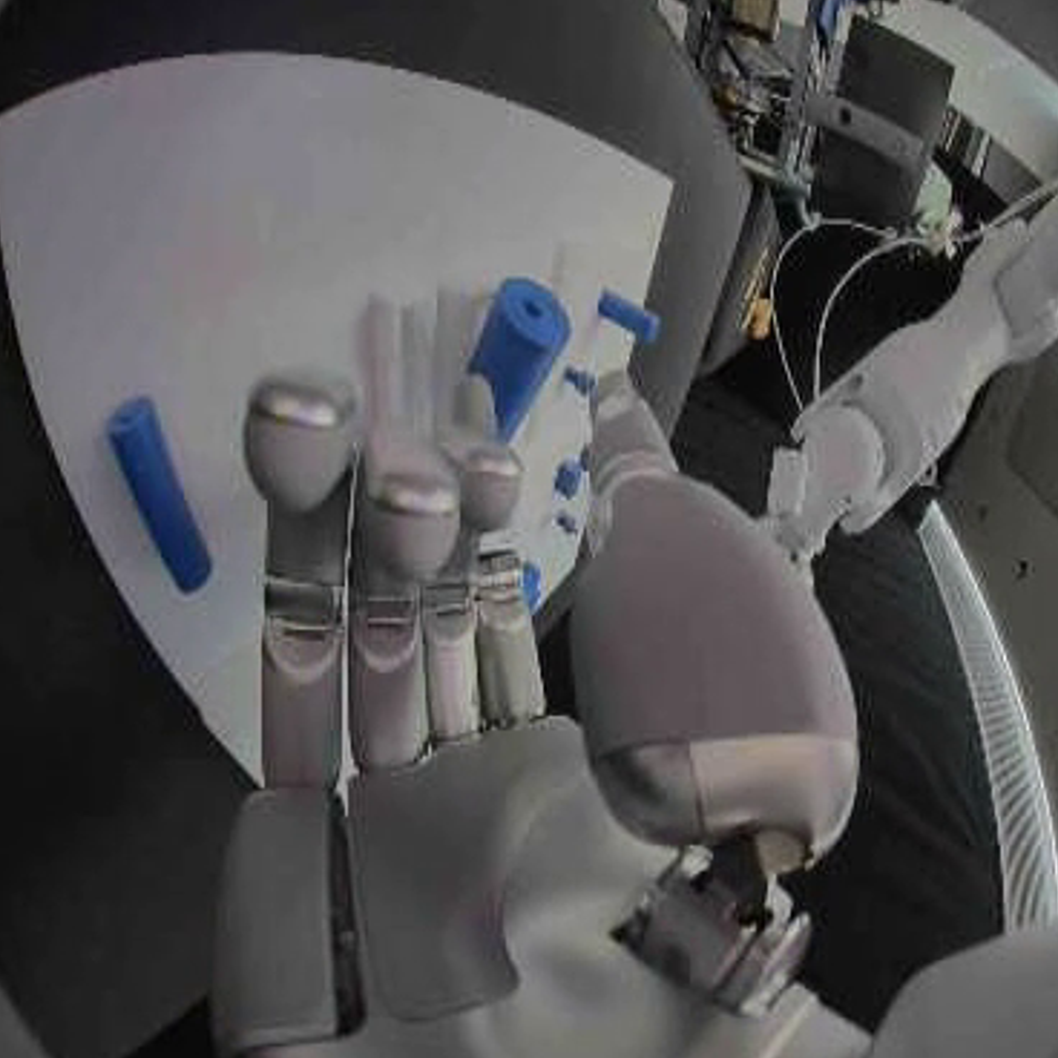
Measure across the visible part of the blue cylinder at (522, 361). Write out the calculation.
Physical span ≈ 3.3 cm
Opposite edges: (478, 339), (550, 375)
Apparent span = √((550 − 478)² + (375 − 339)²) = 80 px
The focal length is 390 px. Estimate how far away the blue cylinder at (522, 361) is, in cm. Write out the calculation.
Distance from the camera = focal length × physical span ÷ apparent span = 390 × 3.3 ÷ 80 = 16.1 cm
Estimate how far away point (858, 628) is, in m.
1.18
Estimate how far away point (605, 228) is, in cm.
22.2
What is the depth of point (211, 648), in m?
0.12
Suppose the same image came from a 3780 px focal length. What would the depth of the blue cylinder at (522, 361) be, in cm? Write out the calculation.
Distance from the camera = focal length × physical span ÷ apparent span = 3780 × 3.3 ÷ 80 = 155.9 cm
